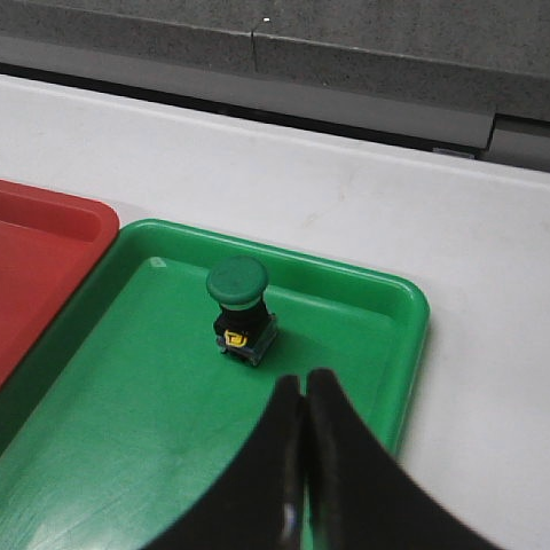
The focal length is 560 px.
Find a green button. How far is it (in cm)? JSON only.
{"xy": [238, 280], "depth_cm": 34.3}
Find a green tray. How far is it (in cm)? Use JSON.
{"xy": [147, 411], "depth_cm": 37.1}
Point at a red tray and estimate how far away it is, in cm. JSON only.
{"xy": [32, 241], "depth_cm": 47.4}
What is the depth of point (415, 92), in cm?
49.8
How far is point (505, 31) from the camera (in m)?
0.50
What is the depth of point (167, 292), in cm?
43.8
